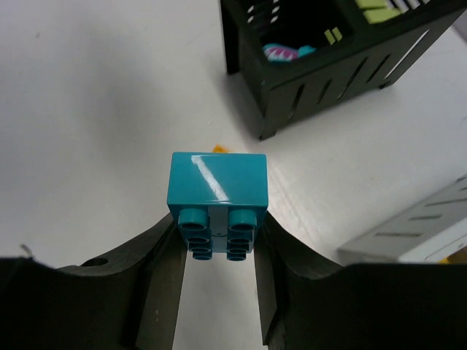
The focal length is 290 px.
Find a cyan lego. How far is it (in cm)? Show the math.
Position in the image: (217, 189)
Opposite edges: (167, 204), (266, 208)
Apparent size = sqrt((266 - 167)**2 + (208 - 204)**2) = 99 px
Physical size ~ 3.2 cm
Distance = focal length * physical size / apparent size = 290 * 3.2 / 99 = 9.4 cm
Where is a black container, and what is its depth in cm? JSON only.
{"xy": [373, 54], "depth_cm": 24.7}
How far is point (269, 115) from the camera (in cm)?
28.0
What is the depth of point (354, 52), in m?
0.23
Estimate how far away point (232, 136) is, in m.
0.36
